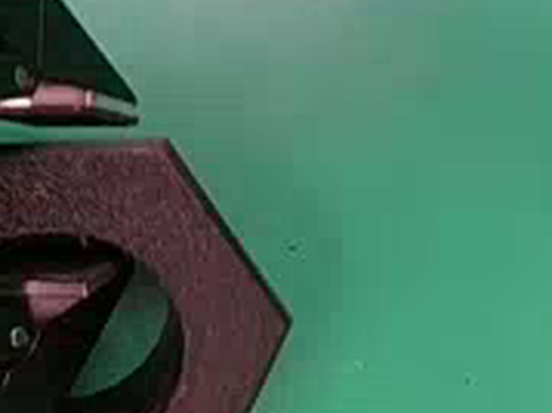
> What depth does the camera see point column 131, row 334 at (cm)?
The depth is 19.8cm.
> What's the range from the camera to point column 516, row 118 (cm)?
22.1cm, roughly.
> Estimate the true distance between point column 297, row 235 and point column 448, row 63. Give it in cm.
Just about 7.6cm.
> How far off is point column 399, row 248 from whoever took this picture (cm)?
Around 21.4cm.
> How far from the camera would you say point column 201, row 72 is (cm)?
Roughly 19.7cm.
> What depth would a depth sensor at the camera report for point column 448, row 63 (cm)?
Roughly 21.4cm from the viewpoint.
